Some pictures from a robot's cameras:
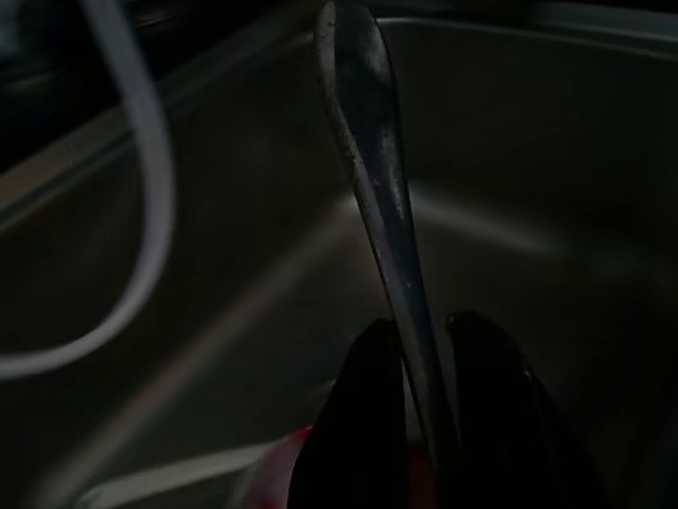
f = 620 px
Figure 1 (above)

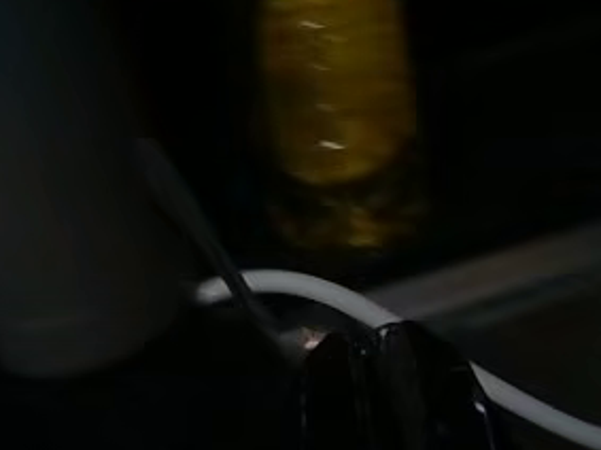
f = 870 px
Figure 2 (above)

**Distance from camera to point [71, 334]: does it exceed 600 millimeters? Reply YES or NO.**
NO

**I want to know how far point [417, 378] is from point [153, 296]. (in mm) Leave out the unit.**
292

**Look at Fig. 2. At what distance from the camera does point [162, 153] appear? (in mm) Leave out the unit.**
374

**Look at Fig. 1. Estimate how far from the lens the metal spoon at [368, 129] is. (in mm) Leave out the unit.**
100

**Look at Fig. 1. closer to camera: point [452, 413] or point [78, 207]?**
point [452, 413]

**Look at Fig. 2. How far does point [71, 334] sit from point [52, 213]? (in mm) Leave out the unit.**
54

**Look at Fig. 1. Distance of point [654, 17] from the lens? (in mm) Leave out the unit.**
377

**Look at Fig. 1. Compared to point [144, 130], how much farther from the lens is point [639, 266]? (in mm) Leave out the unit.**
63

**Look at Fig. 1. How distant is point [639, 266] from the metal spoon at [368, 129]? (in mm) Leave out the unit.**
427

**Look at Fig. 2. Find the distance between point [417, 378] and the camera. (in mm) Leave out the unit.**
87

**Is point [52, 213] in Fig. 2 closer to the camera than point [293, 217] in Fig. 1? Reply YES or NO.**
YES

